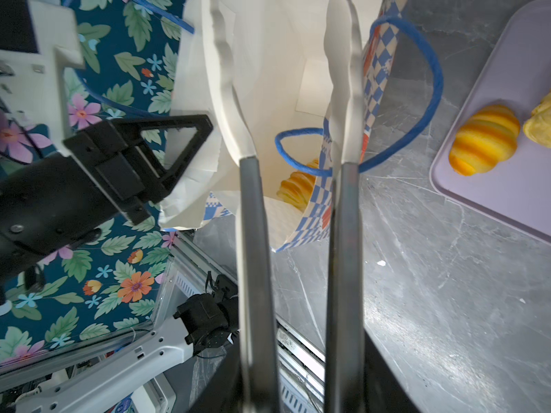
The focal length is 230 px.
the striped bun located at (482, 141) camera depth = 265 mm.
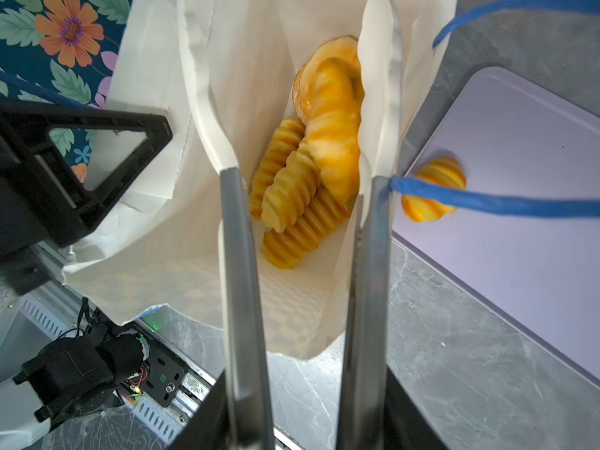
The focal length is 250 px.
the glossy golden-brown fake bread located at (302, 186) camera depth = 288 mm.
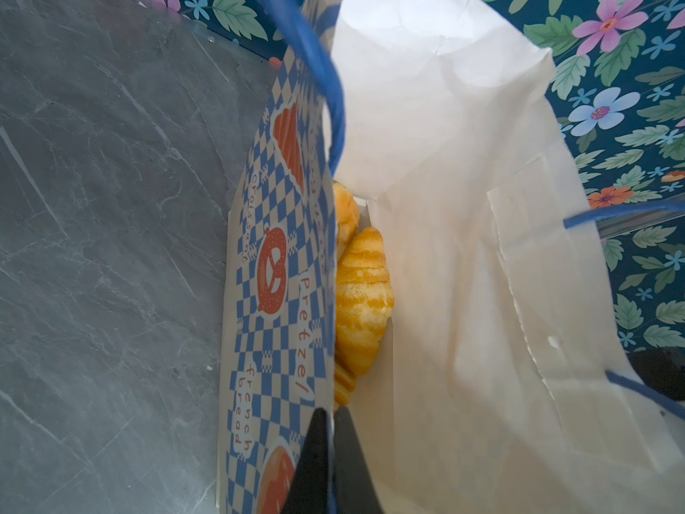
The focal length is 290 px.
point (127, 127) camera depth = 315 mm.
